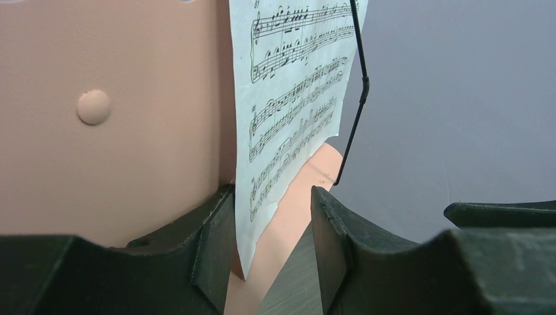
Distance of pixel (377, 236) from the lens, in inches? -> 3.2 inches
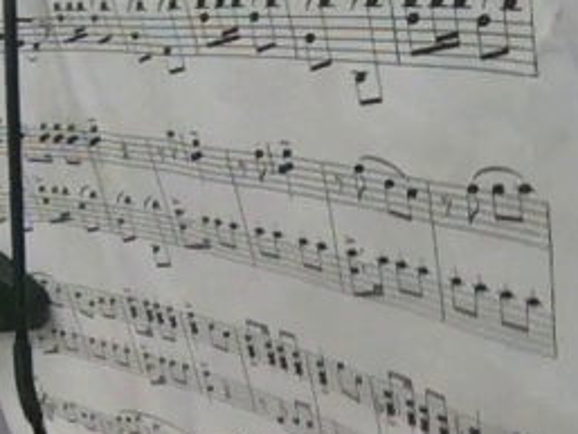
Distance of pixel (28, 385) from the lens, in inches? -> 10.6 inches
